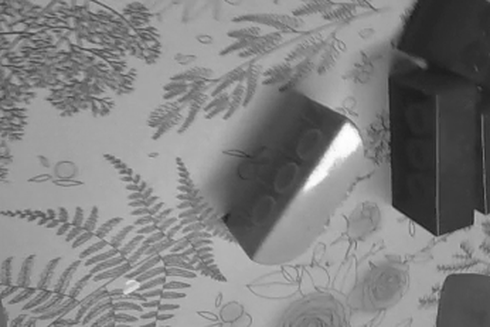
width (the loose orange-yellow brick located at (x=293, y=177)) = 1.4 inches
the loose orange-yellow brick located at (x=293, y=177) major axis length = 2.5 inches
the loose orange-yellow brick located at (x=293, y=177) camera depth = 8.2 inches
